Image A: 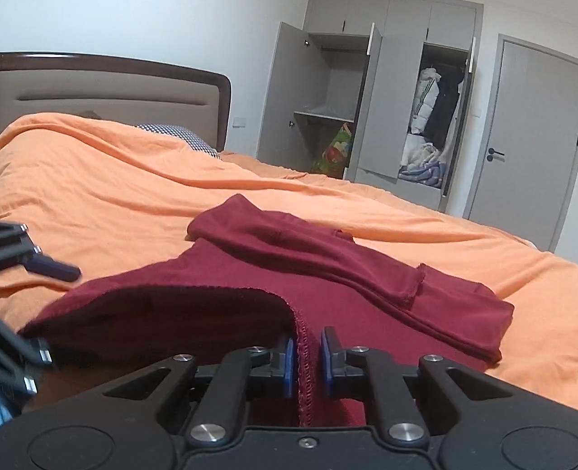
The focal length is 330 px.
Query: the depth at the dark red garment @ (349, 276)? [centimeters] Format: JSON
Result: {"answer_cm": 42}
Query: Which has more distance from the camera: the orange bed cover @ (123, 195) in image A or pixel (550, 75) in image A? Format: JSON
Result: {"answer": "pixel (550, 75) in image A"}
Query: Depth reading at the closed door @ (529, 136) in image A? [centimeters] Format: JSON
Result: {"answer_cm": 227}
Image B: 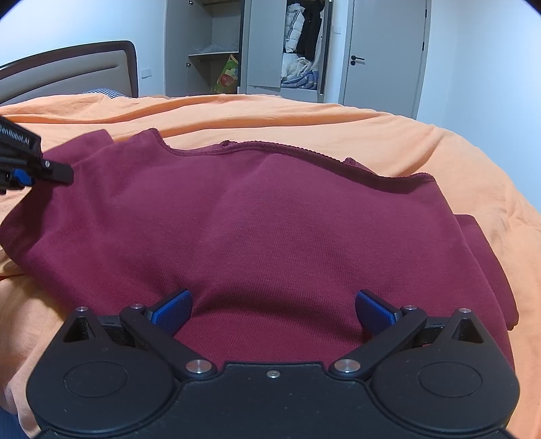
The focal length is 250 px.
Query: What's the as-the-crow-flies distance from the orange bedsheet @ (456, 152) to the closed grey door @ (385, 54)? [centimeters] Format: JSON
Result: {"answer_cm": 248}
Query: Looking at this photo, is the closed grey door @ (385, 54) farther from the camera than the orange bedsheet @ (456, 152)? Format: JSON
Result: {"answer": true}
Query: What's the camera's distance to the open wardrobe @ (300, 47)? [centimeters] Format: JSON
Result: {"answer_cm": 232}
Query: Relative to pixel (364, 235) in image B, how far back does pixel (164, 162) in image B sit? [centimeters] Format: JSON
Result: {"answer_cm": 9}
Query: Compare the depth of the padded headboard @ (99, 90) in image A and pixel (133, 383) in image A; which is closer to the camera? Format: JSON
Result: {"answer": "pixel (133, 383) in image A"}
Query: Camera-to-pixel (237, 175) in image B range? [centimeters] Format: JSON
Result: {"answer_cm": 25}
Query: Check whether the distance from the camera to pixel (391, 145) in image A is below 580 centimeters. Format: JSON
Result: {"answer": true}
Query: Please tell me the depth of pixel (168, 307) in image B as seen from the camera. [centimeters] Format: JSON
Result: {"answer_cm": 10}
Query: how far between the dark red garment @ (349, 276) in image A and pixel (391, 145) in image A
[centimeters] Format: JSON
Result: {"answer_cm": 279}
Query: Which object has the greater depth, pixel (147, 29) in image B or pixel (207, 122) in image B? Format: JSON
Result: {"answer": "pixel (147, 29) in image B"}
